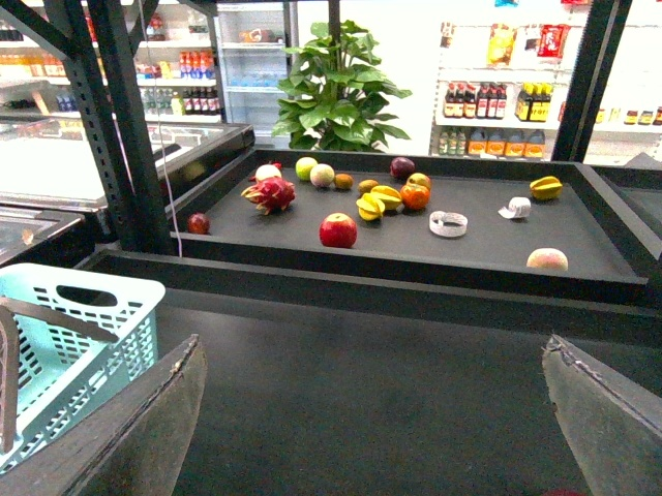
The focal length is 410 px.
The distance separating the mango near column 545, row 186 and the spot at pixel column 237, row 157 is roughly 1027 millimetres.
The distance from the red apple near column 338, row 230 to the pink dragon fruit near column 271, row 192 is 282 millimetres.
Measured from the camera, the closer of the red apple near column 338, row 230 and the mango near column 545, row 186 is the red apple.
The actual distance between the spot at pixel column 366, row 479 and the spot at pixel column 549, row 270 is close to 538 millimetres.
